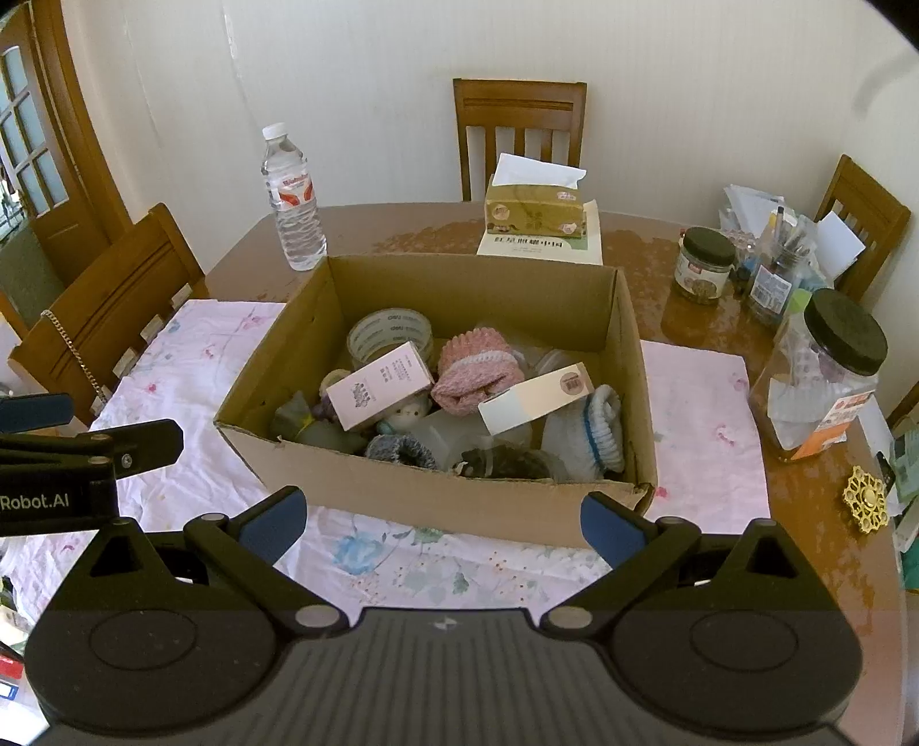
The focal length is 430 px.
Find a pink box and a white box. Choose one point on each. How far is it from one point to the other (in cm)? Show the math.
Pink box: pixel (379, 385), depth ≈ 32.3 cm
White box: pixel (537, 396), depth ≈ 26.5 cm
Offset across the image ≈ 10.8 cm
Depth offset = 32.3 − 26.5 = 5.8 cm
Total distance = √(offset across the image² + depth offset²) = √(10.8² + 5.8²) = 12.3 cm
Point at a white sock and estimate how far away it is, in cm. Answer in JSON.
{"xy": [592, 436], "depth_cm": 28.9}
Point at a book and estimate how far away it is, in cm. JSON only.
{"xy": [586, 249], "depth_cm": 51.7}
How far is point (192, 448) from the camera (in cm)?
38.7
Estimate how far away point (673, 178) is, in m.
1.076
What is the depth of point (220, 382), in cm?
44.0
